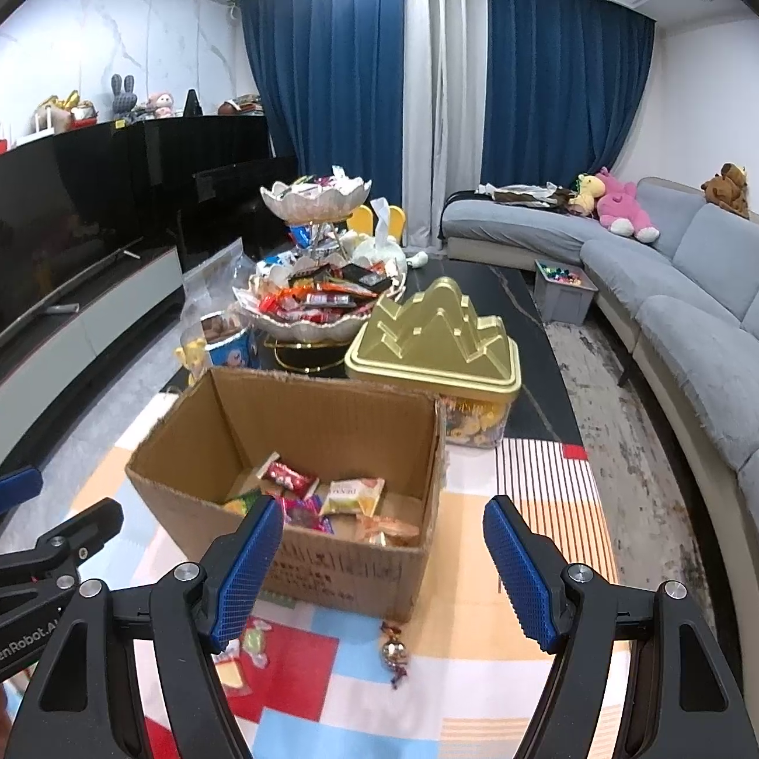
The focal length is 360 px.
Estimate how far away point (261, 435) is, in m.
0.365
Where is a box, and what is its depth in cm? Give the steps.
Pixel: (431, 344)
Endpoints: (374, 310), (512, 401)
Apparent span = sqrt((512 - 374)^2 + (401 - 310)^2) = 165 px
Real span: about 18.5 cm
Depth = focal length * real span / apparent span = 360 * 18.5 / 165 = 40.4 cm
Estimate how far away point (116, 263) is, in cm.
130.1
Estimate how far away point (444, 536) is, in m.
0.349
